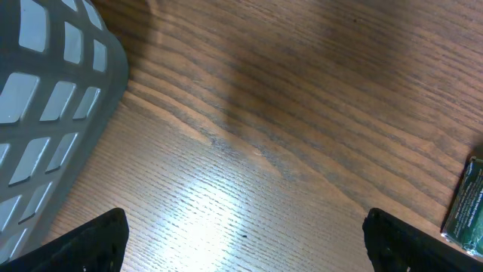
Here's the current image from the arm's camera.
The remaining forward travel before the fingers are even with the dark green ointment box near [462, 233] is 2.1 in.
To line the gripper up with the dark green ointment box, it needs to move 6.1 in right.
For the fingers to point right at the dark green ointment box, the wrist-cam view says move down.
